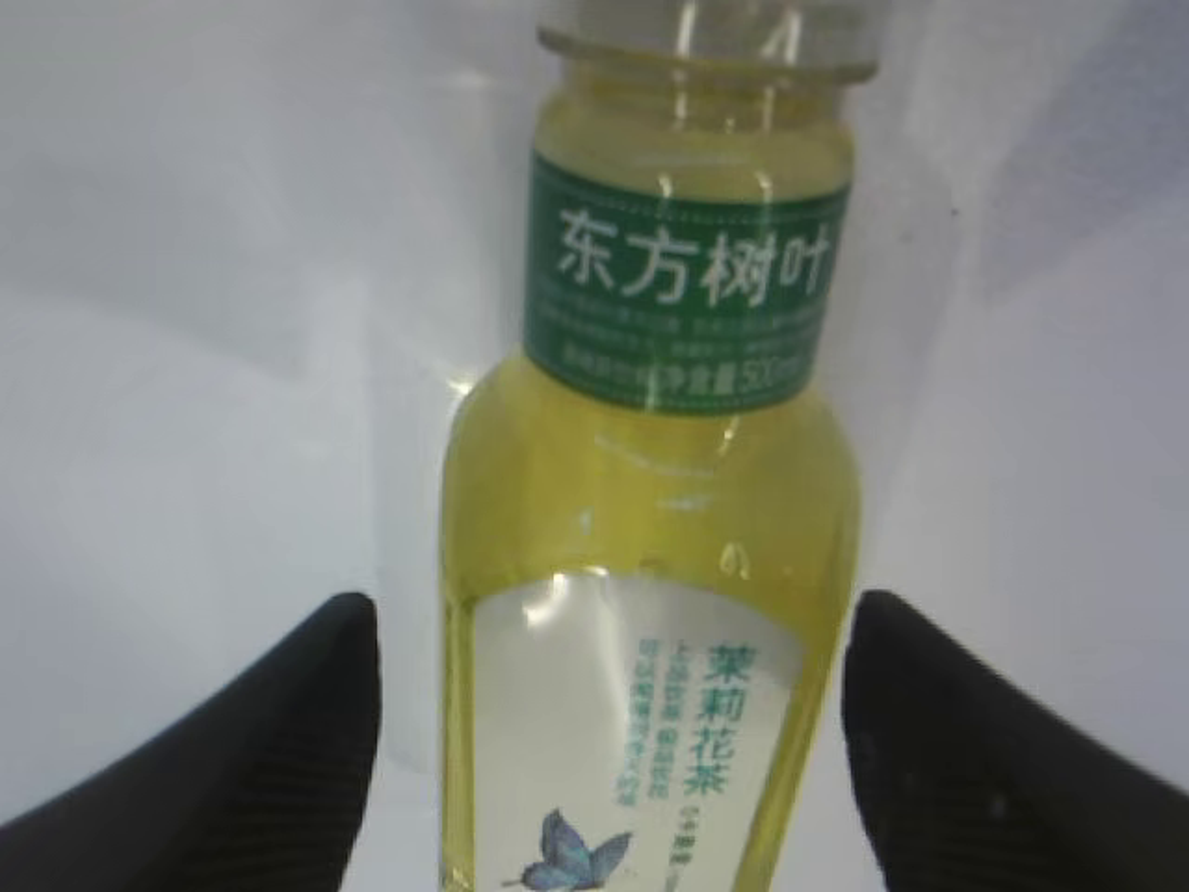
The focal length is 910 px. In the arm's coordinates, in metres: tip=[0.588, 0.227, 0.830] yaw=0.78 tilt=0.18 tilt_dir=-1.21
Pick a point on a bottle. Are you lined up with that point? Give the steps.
Bottle: pixel (651, 487)
Spot straight below the gripper: (612, 656)
Gap right in the picture ≈ 0.005 m
Gap up in the picture ≈ 0.025 m
Picture right, in the arm's axes = (cos(yaw), sin(yaw)) = (cos(0.78), sin(0.78)) = (0.711, 0.703)
Picture up, in the arm's axes = (-sin(yaw), cos(yaw)) = (-0.703, 0.711)
Move = gap right * picture right + gap up * picture up = 0.005 * (0.711, 0.703) + 0.025 * (-0.703, 0.711) = (-0.014, 0.021) m
Target = tip + move = (0.588, 0.227) + (-0.014, 0.021) = (0.574, 0.248) m
Length of the move = sqrt((-0.014)^2 + 0.021^2) = 0.025 m
Lined up (within 0.02 m)? 0.025 >= 0.02, so no
